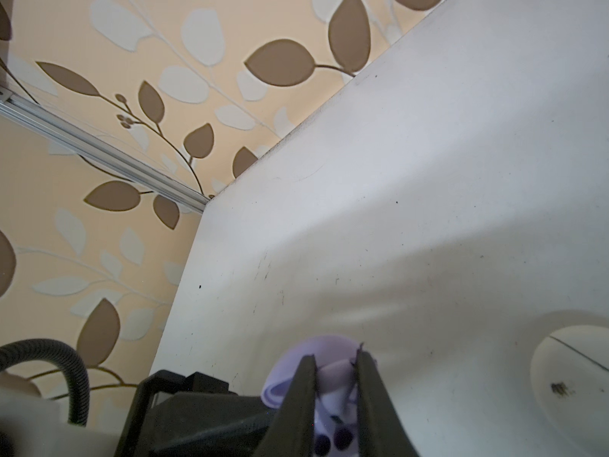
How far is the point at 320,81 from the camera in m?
0.446

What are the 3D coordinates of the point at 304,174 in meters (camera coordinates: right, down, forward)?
(0.003, -0.077, 0.388)

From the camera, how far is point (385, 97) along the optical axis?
318 millimetres

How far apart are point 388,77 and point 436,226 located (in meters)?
0.235

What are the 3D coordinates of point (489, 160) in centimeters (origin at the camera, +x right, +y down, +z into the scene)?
(14.6, -5.0, 18.4)

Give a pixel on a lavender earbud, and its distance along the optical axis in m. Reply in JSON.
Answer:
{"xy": [337, 373], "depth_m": 0.088}

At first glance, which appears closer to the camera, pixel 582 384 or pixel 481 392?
pixel 582 384

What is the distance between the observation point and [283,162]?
1.524ft

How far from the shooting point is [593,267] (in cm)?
11.9

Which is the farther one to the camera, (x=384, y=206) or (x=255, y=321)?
(x=255, y=321)

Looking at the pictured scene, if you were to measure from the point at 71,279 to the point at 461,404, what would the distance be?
65.2 centimetres

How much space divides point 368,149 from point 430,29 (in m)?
0.173

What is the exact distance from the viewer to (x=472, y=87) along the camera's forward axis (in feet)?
0.732

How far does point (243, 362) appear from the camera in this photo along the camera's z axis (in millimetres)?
313

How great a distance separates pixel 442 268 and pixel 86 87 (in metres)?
0.655

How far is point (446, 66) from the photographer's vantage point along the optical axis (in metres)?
0.260

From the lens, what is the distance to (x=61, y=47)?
0.461m

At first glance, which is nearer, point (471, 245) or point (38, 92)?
point (471, 245)
